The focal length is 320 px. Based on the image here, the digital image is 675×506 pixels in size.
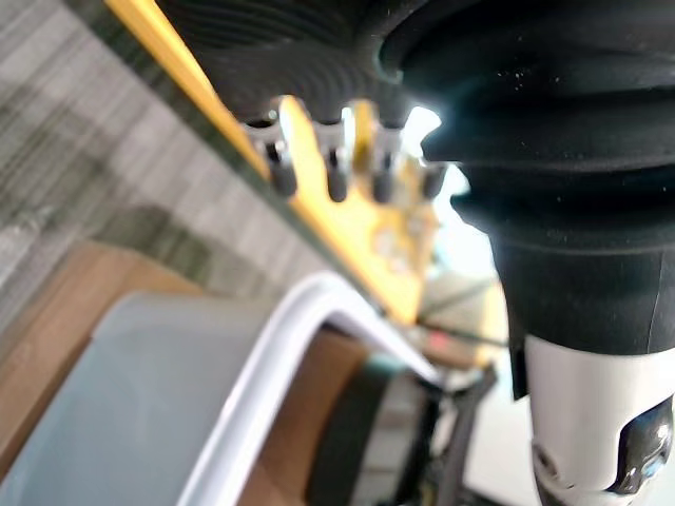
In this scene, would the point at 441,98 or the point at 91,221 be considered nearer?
the point at 441,98

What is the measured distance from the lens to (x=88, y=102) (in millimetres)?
477

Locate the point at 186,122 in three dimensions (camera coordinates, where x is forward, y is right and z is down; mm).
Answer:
(602, -306, -267)

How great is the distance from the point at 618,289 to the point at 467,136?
0.041 m

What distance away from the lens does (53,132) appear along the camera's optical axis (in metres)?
0.447

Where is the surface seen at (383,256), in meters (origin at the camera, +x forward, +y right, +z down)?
(0.856, 0.095, -0.020)

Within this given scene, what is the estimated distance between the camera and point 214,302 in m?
0.318

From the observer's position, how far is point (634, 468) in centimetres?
8.3

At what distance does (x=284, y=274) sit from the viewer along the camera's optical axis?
893 mm

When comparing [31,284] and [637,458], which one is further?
[31,284]

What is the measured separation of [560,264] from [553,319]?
14 mm

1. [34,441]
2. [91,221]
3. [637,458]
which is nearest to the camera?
[637,458]

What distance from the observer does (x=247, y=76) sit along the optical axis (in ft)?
0.258

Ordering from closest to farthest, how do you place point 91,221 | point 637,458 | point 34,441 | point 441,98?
point 441,98
point 637,458
point 34,441
point 91,221

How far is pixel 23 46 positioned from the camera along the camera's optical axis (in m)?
0.406

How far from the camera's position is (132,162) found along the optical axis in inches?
21.25

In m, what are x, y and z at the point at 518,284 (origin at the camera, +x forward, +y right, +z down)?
(0.072, 0.038, 0.004)

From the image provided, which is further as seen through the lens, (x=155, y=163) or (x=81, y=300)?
(x=155, y=163)

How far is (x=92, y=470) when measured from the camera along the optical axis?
258 millimetres

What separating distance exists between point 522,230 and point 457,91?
0.028m

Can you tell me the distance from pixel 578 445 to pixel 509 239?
0.205 feet

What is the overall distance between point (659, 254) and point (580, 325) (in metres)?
0.019

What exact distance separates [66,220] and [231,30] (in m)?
0.570
